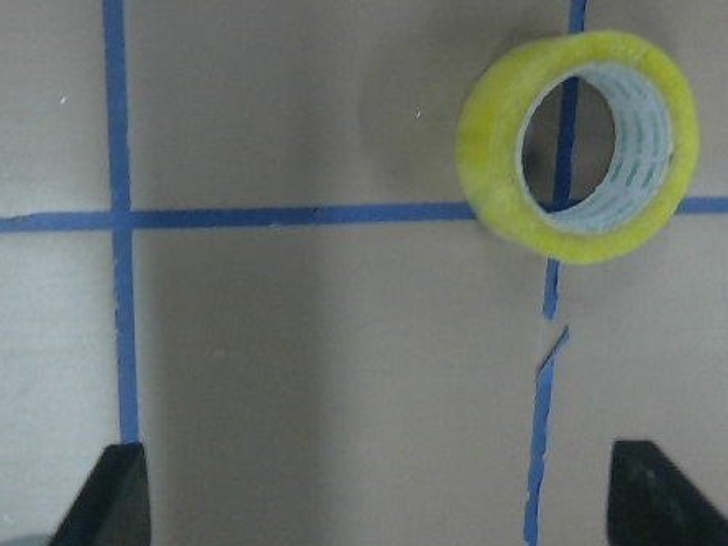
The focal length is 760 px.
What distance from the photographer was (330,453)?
428mm

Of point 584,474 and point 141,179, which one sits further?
point 584,474

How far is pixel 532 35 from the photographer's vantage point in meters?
0.416

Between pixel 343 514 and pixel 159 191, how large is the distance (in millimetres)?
209

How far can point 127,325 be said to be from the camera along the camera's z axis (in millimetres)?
389

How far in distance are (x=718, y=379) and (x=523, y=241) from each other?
0.606ft

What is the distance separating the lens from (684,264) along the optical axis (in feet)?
1.508

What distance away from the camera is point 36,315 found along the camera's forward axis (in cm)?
37.8

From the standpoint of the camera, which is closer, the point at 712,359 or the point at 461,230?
the point at 461,230

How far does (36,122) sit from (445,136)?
8.23 inches

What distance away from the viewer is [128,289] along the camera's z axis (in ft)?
1.267

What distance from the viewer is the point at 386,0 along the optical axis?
392mm

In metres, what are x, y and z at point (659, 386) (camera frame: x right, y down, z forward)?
(0.177, 0.068, 0.469)

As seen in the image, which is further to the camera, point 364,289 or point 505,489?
point 505,489

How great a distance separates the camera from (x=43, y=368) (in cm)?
38.3

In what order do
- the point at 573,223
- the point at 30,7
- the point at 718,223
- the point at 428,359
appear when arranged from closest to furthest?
the point at 30,7
the point at 573,223
the point at 428,359
the point at 718,223

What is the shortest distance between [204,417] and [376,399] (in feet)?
0.315

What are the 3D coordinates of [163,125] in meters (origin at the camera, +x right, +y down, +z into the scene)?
(-0.101, -0.074, 0.376)

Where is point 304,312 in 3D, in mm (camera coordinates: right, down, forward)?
(-32, 21, 410)

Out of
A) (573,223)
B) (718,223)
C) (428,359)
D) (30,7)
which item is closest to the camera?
(30,7)

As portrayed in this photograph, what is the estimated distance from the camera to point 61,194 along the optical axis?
370 millimetres

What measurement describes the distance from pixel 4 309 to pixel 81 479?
10.0 cm

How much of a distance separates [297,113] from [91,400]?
18.5 cm
